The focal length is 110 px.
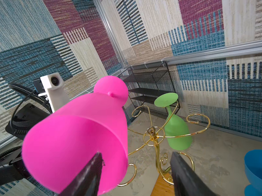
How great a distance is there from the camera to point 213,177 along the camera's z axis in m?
0.409

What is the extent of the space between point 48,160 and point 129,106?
2.850ft

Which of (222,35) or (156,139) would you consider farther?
(222,35)

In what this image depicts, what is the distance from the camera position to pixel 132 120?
39.64 inches

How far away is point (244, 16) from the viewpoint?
0.316 metres

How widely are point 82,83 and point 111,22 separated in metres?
0.430

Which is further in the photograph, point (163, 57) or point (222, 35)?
point (163, 57)

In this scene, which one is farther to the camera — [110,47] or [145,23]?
[110,47]

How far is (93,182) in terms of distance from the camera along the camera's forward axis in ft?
0.237

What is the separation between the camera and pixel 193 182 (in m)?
0.062

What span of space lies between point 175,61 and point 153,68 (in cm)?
15.1

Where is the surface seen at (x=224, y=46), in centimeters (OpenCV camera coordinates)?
(34.9, -18.0, 39.0)

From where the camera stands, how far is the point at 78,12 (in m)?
0.684

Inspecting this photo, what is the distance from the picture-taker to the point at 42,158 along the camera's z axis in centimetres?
10.7

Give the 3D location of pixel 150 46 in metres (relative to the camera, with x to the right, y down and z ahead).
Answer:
(0.112, -0.277, 0.628)

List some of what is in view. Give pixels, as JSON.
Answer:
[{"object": "green glass", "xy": [177, 132]}]

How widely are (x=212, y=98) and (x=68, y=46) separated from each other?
0.835 metres

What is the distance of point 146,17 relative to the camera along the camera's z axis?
1.780 ft
